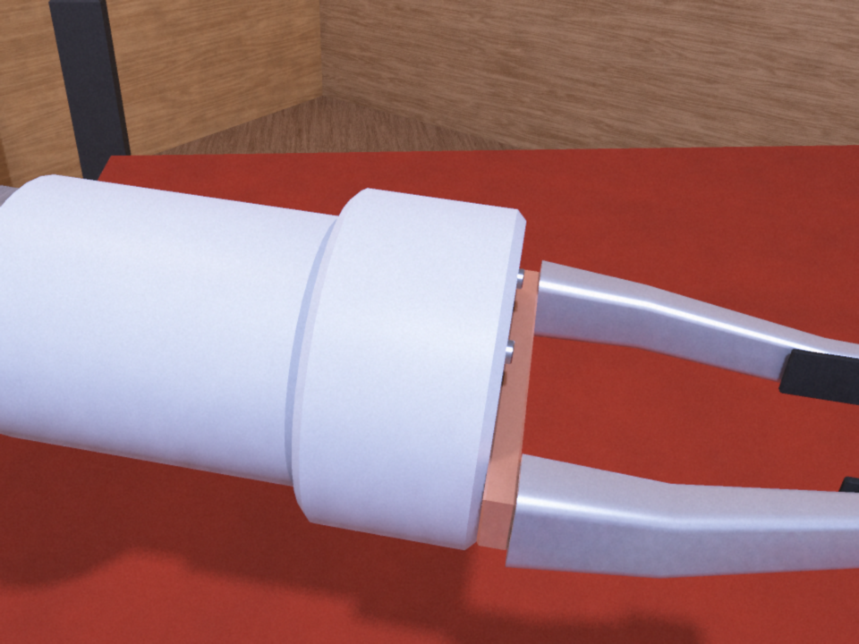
Looking at this photo, what's the depth of point column 37, row 241, in cm? Just the number.

18.1

What's the camera's distance to point column 787, row 534, in cm? Just the number.

15.6

What's the depth to point column 238, row 230, in cm? Just the number.

18.4

How far back from the lens is point column 742, row 327, in cm? Just the number.

21.9

Of the two, point column 444, row 31 and point column 232, row 196, which one is farther back?

point column 444, row 31

How far off is point column 37, row 241 from point column 787, row 534, in cm? Just the number.

15.9

